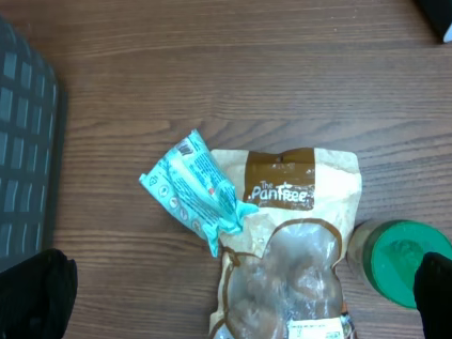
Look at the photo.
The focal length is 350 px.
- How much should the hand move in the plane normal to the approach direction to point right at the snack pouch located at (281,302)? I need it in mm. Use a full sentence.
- The sideways and vertical offset from the gripper's axis to the snack pouch located at (281,302) is 41 mm to the right and 187 mm down.
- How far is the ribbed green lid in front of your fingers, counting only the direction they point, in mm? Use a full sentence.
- Ignoring sideways offset, the ribbed green lid is ahead of the fingertips along the gripper's pointing direction by 138 mm.
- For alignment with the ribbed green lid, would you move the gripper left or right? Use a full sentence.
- In the photo, the ribbed green lid is found to the right of the gripper.
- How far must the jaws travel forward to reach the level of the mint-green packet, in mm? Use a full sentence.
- Only counting the approach direction, the mint-green packet is forward of the fingertip plane by 216 mm.
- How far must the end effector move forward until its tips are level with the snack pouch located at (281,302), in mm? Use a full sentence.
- To be level with the snack pouch located at (281,302), the gripper must still advance 146 mm.
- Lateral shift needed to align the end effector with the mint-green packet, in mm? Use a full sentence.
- Relative to the jaws, the side-to-side position of the mint-green packet is 47 mm to the left.
